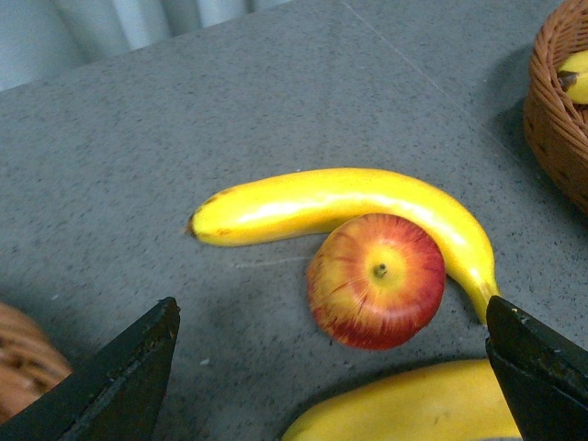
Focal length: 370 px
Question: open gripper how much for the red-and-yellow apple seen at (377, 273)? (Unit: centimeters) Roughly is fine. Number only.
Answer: 6

